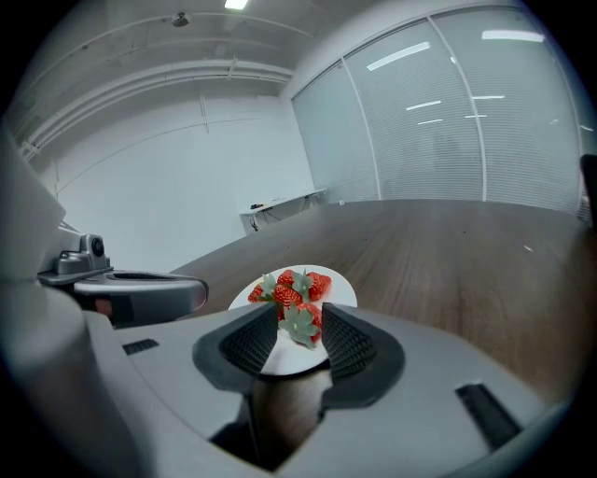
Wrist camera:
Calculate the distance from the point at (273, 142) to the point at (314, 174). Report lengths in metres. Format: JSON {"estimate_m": 0.80}
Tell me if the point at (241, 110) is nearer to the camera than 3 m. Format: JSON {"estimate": true}
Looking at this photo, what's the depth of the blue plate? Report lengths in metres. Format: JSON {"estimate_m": null}
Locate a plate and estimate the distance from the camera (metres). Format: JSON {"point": [340, 286], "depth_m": 0.16}
